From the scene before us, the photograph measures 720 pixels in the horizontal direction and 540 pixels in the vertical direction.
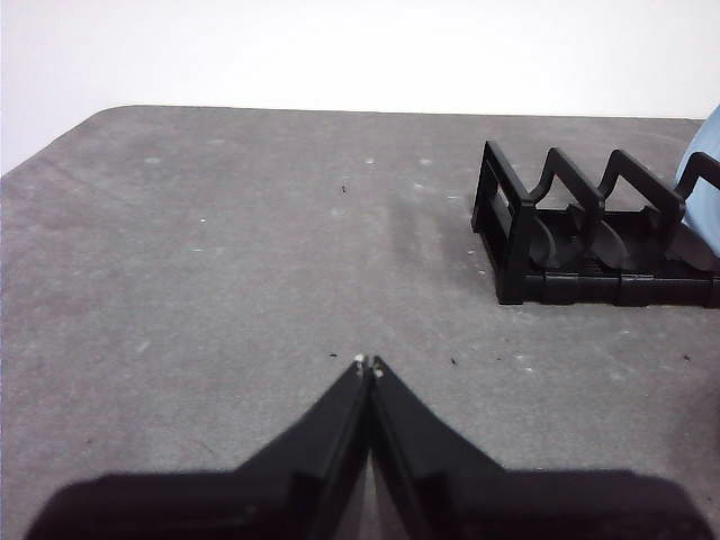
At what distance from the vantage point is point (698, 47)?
27.91 inches

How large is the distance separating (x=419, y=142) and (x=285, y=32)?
244 mm

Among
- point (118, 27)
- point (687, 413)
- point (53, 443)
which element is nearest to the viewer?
point (53, 443)

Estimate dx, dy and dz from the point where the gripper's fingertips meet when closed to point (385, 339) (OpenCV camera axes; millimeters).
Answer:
(11, 16, 187)

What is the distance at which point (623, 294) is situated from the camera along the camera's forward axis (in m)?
0.351

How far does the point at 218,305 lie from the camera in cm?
34.1

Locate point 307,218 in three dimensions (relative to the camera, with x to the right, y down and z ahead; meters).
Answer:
(-0.054, -0.046, 0.449)

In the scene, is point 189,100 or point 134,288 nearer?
point 134,288

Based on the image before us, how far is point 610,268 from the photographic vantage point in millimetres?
357

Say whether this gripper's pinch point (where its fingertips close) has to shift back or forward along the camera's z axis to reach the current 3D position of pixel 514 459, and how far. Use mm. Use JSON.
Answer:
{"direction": "forward", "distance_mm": 117}

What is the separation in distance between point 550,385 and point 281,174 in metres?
0.349

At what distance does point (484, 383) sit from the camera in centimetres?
29.1

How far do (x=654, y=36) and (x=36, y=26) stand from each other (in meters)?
0.829

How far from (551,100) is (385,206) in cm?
40.8

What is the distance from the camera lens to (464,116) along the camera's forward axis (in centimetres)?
72.4

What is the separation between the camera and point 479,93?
735 millimetres

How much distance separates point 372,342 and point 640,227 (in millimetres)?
246

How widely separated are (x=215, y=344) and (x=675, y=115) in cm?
75.8

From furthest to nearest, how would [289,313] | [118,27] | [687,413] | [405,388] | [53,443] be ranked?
[118,27] → [289,313] → [687,413] → [53,443] → [405,388]

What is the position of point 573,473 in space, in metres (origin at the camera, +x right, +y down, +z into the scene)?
(0.023, 0.023, 0.057)

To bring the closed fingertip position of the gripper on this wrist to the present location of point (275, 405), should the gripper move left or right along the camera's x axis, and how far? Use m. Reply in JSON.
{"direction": "left", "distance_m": 0.049}

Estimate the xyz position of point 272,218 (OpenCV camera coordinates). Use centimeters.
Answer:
(-8.4, -4.6, 44.7)

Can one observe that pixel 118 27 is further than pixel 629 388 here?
Yes

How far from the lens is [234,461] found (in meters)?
0.242

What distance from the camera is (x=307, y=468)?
3.11 inches

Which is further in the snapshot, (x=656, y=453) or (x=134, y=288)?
(x=134, y=288)

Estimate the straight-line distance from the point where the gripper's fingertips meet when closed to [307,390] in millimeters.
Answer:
157
